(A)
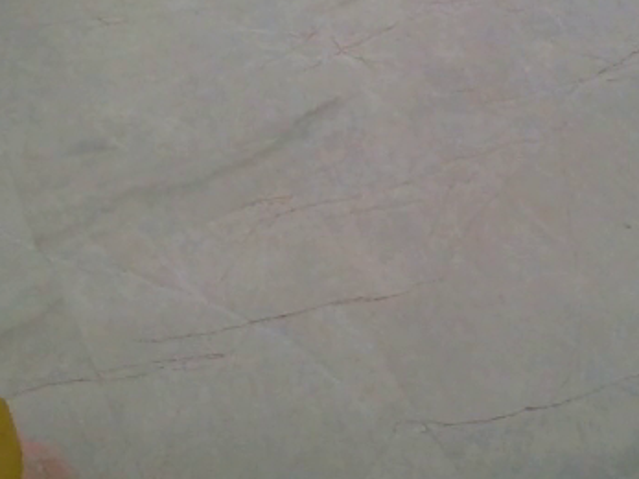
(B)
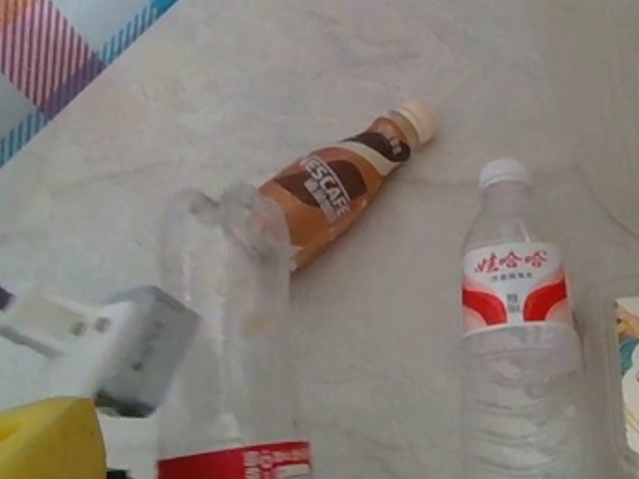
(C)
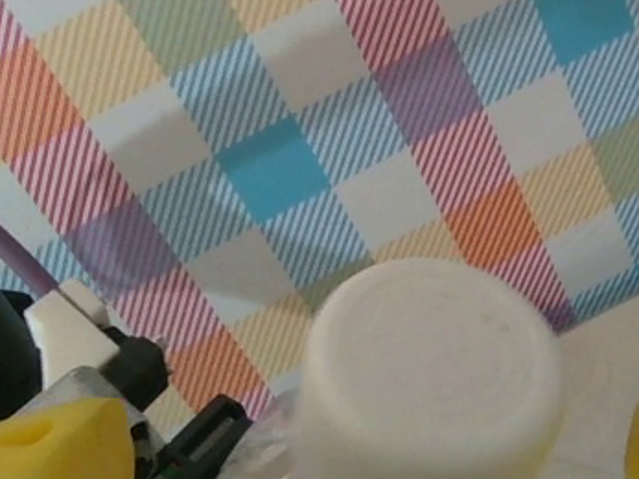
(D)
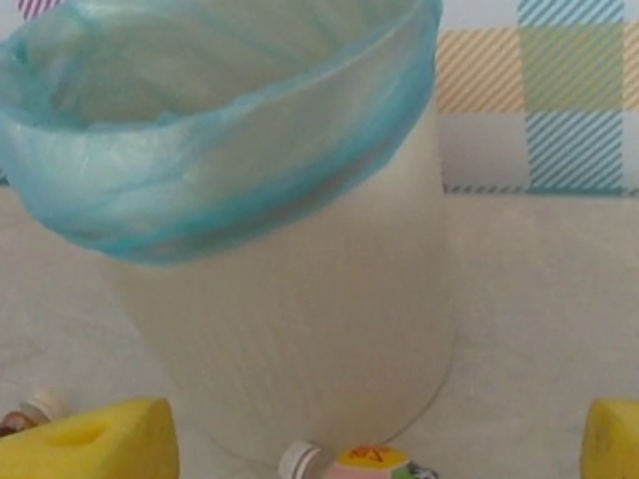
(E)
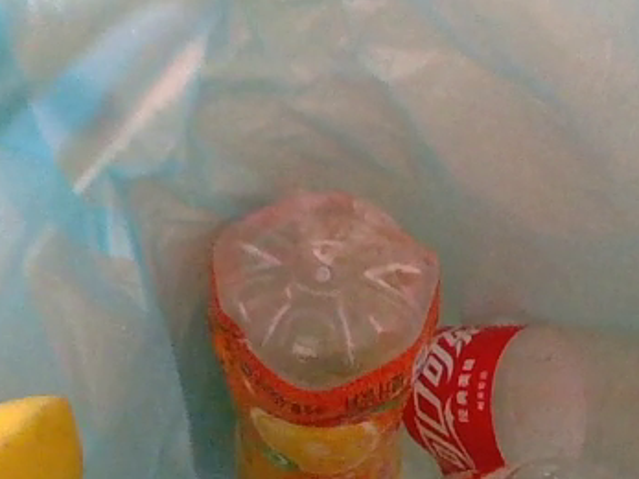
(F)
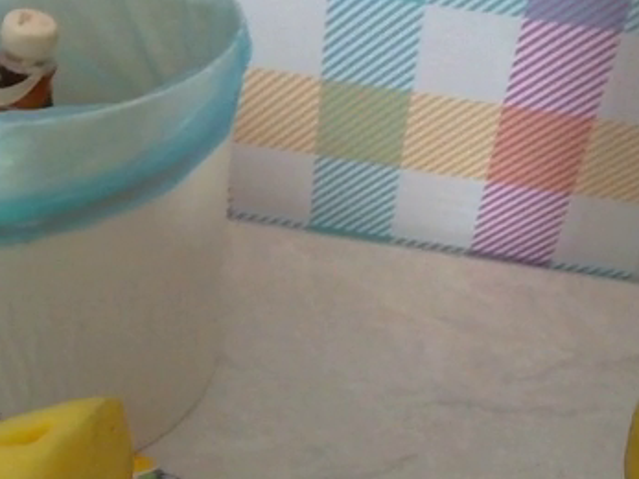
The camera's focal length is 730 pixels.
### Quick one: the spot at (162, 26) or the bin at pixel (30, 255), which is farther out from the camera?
The spot at (162, 26).

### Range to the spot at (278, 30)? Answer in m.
0.660 m.

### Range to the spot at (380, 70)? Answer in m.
0.667 m.

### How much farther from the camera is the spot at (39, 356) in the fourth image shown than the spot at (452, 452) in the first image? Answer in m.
0.523 m.

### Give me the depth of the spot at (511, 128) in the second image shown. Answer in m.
0.500 m.

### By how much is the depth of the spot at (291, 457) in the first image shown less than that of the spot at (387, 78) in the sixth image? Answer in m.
0.511 m.

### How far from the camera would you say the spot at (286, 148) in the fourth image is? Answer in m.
0.332 m.

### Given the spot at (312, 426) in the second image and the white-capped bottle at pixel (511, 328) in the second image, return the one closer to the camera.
The white-capped bottle at pixel (511, 328) in the second image.

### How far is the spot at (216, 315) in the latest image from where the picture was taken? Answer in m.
0.570 m.

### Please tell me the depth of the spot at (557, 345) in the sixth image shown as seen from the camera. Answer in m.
0.661 m.

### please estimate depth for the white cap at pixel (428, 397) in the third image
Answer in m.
0.082 m.

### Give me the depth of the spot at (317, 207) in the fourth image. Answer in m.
0.362 m.

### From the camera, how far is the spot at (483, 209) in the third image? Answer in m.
0.767 m.

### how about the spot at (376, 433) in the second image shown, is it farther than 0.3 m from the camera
Yes.

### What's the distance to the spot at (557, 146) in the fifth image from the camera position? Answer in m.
0.184 m.

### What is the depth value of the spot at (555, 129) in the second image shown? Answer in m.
0.484 m.

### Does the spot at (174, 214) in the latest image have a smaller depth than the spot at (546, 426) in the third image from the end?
Yes.

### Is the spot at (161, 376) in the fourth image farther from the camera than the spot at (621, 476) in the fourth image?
Yes.

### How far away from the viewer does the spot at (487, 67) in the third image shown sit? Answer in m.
0.699 m.

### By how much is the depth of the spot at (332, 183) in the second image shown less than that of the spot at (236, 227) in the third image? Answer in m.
0.279 m.

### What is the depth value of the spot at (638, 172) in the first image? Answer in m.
0.193 m.

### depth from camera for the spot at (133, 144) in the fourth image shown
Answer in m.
0.323 m.

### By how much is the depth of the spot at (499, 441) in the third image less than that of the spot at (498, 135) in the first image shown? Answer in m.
0.126 m.

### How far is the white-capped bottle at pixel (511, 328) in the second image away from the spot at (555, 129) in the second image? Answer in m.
0.189 m.

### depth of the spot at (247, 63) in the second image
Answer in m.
0.665 m.

